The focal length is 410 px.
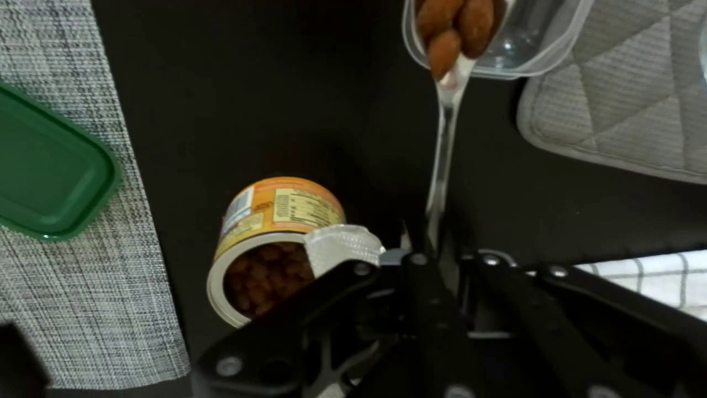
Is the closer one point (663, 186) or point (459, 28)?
point (459, 28)

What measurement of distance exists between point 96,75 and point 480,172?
0.238 meters

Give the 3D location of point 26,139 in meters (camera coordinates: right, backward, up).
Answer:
(-0.183, -0.225, 0.034)

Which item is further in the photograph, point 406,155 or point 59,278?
point 59,278

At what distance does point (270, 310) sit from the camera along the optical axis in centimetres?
10.3

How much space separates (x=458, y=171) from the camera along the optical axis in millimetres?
278

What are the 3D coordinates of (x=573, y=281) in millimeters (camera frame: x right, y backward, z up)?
(62, -117, -23)

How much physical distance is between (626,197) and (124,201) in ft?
1.169

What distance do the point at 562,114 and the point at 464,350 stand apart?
0.723ft

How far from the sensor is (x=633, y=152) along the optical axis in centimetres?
27.5

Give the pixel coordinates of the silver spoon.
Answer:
(442, 149)

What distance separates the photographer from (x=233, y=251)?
0.714 feet

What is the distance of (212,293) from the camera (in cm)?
23.5

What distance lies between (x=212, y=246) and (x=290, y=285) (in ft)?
0.224

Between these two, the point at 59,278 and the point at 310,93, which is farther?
the point at 59,278

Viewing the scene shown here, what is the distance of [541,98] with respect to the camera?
246mm

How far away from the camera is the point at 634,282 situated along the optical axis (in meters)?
0.339

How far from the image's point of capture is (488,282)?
11.7 centimetres
